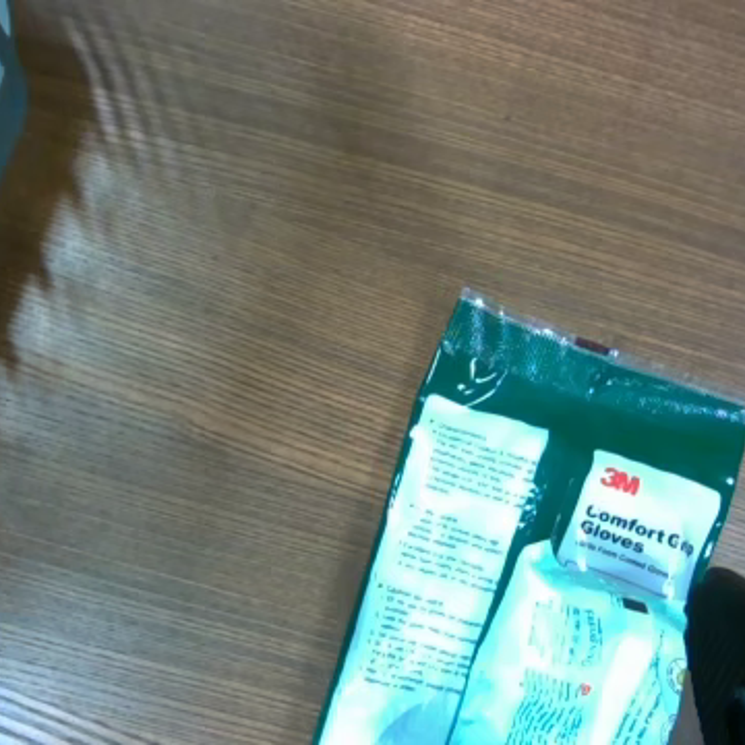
For alignment with the green glove package, what lateral step should the arm take (inches)? No need to be exact. Return JSON. Use signs: + is right. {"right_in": 4}
